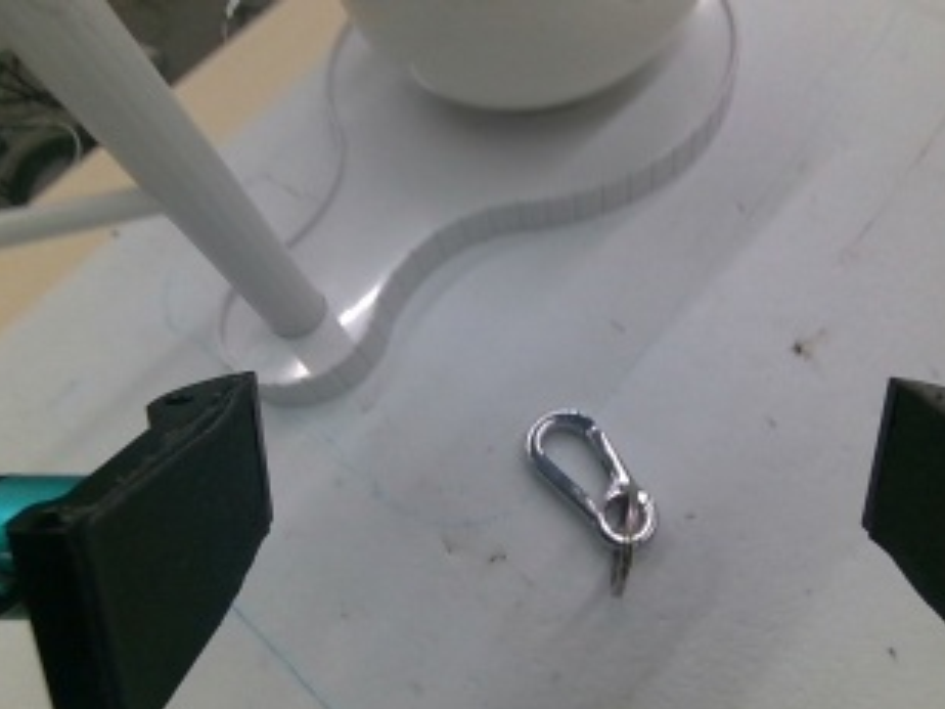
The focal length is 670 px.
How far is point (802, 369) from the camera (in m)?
0.207
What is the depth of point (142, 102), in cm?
13.9
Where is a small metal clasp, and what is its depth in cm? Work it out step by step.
Pixel: (566, 422)
Edge pixels: (540, 419), (650, 535)
Size in the image = √((650 − 540)² + (535 − 419)²) = 160 px
Real size ≈ 4.7 cm
Distance from the camera = focal length × real size / size in the image = 670 × 4.7 / 160 = 19.7 cm
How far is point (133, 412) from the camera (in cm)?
23.3
